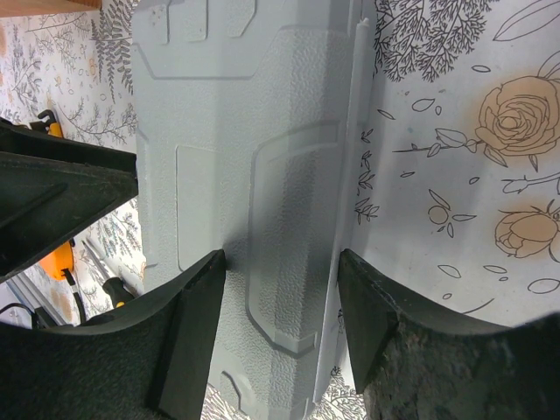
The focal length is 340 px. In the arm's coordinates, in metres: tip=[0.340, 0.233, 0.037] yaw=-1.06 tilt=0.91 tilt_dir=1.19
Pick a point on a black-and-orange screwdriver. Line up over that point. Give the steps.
Black-and-orange screwdriver: at (114, 286)
Going straight down, the gripper lands at: (281, 256)
Offset right in the image ≈ -0.220 m
Offset up in the image ≈ -0.084 m
Image right, in the arm's axes = (cos(yaw), sin(yaw)) = (cos(-1.06), sin(-1.06)) = (0.489, -0.872)
Image up, in the arm's axes = (-sin(yaw), cos(yaw)) = (0.872, 0.489)
Move = offset right × image right + offset up × image up = -0.220 × (0.489, -0.872) + (-0.084) × (0.872, 0.489) = (-0.181, 0.151) m
Target = tip + move = (0.340, 0.233) + (-0.181, 0.151) = (0.159, 0.384) m
Length of the move = √((-0.181)² + 0.151²) = 0.236 m
Lined up to begin with (within 0.02 m)? 0.236 ≥ 0.02, so no
